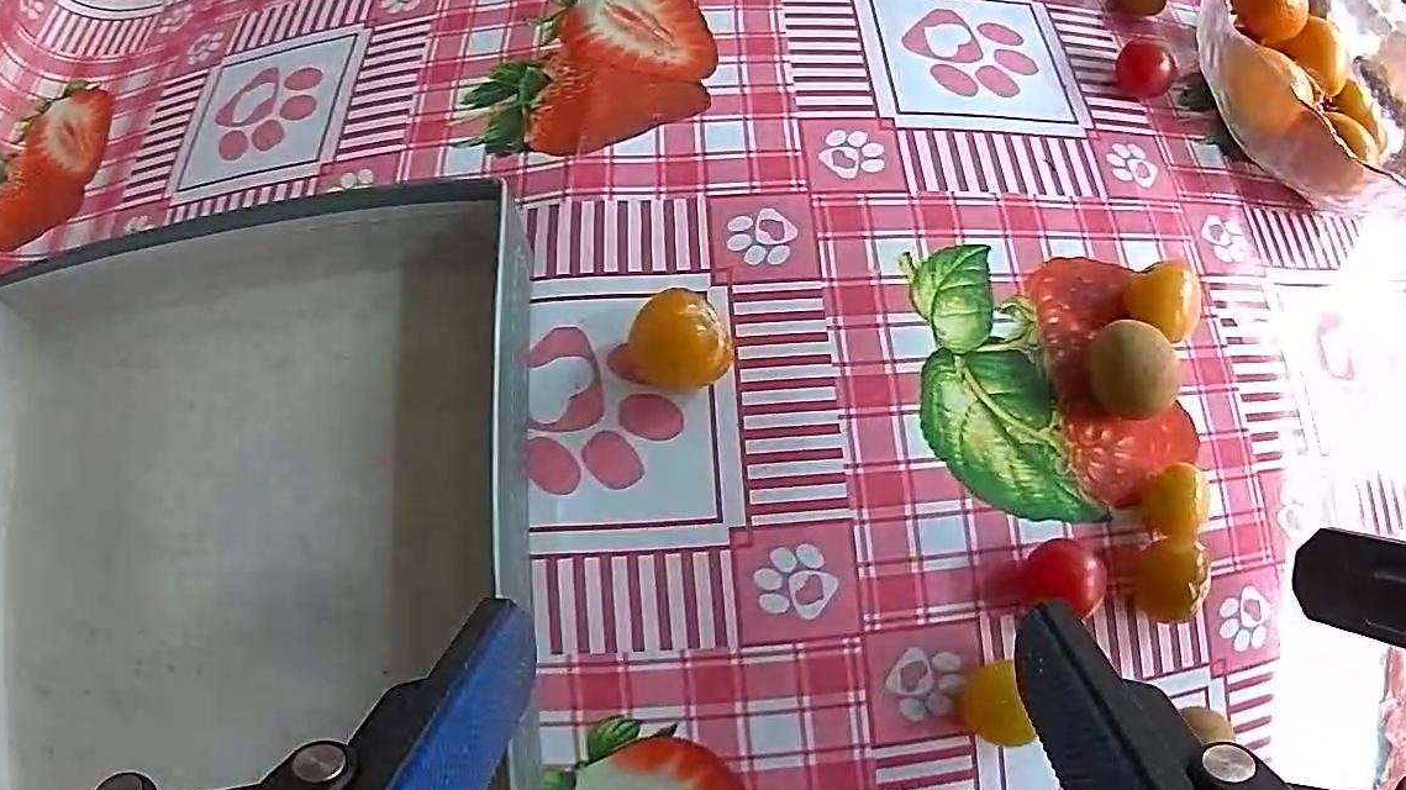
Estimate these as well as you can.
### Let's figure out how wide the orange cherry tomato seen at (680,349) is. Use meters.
0.024 meters

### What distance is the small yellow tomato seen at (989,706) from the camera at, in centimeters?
16.0 centimeters

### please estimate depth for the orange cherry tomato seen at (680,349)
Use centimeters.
17.7 centimeters

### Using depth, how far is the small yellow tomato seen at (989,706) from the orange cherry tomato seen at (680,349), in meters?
0.110 meters

